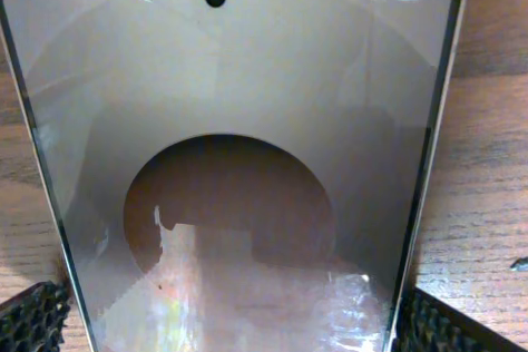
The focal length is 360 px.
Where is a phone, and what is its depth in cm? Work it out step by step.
Location: (234, 199)
Edge pixels: (41, 177), (427, 177)
Apparent size = 427 − 41 = 386 px
Actual size ≈ 8.6 cm
Depth = focal length × actual size / apparent size = 360 × 8.6 / 386 = 8.0 cm
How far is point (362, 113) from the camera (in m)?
0.07
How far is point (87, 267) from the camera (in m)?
0.09
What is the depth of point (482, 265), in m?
0.09
